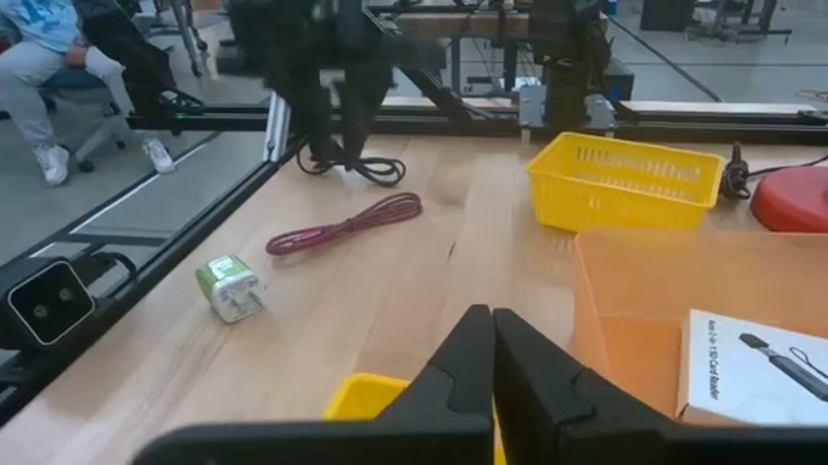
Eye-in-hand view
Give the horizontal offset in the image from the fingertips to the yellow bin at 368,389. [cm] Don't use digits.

Left by five centimetres

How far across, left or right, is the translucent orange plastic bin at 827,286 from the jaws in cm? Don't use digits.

Right by twenty-three centimetres

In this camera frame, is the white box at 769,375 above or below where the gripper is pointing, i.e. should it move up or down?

Down

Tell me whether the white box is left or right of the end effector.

Right

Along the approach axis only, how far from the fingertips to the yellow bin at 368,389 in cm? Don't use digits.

Eight centimetres

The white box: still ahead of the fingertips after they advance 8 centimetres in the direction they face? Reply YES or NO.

YES

